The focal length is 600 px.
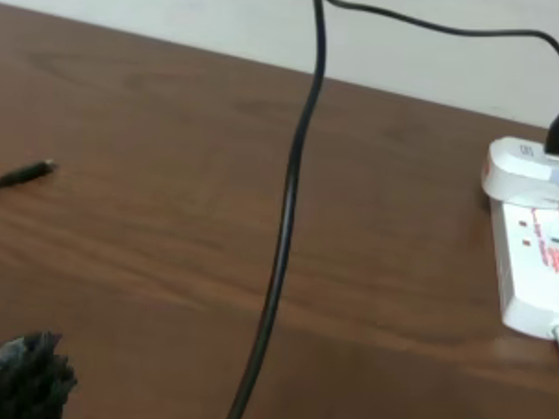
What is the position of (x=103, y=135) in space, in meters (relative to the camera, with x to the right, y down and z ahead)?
(-0.132, -0.058, 0.469)

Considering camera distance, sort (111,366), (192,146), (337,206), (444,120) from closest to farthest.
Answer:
(111,366) → (337,206) → (192,146) → (444,120)

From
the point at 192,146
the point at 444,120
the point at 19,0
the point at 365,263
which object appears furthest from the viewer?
the point at 19,0

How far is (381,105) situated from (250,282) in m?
0.280

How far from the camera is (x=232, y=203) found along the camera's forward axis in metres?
0.414

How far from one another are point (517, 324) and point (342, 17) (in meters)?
0.358

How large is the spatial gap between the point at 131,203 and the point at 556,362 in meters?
0.277

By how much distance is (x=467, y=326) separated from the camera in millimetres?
340

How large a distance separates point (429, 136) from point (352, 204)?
144mm

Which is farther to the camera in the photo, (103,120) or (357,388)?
(103,120)

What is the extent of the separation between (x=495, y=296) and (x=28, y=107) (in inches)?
15.01

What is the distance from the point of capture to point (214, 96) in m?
0.544

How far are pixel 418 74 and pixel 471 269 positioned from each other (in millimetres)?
278

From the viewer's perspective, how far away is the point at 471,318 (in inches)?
13.59

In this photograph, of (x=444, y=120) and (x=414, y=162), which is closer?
(x=414, y=162)

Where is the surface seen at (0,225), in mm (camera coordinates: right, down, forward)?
(-163, 9, 373)

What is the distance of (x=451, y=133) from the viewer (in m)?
0.539

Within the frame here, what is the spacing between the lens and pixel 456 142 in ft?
1.714

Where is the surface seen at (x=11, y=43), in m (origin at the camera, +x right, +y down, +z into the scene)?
(-0.253, -0.160, 0.587)

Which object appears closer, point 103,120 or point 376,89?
point 103,120

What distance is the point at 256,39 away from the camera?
61.1cm

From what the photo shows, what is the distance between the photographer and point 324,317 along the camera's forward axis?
336 millimetres

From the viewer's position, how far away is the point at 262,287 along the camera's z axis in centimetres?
35.1
